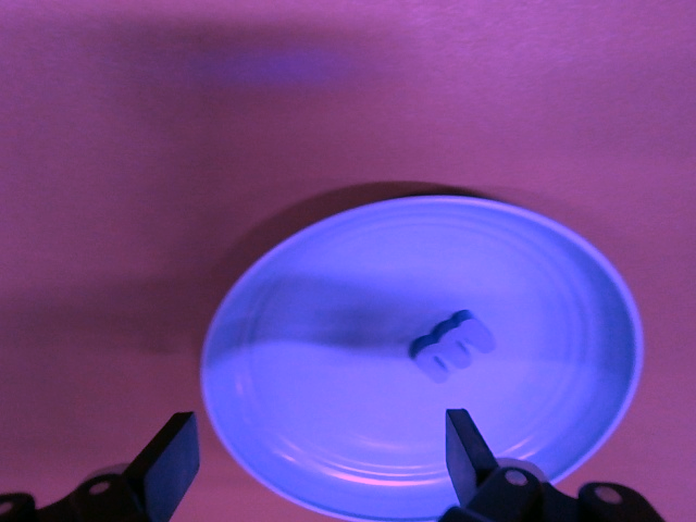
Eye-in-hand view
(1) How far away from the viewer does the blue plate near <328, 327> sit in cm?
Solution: 19.7
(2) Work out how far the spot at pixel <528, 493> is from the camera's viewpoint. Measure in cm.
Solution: 9.8
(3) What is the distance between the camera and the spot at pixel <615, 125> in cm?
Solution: 16.0
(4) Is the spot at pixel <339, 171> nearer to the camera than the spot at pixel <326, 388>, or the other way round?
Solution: spot at pixel <339, 171>
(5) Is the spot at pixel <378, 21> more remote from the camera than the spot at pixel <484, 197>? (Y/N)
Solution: N
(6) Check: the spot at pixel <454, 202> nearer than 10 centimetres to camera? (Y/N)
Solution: N
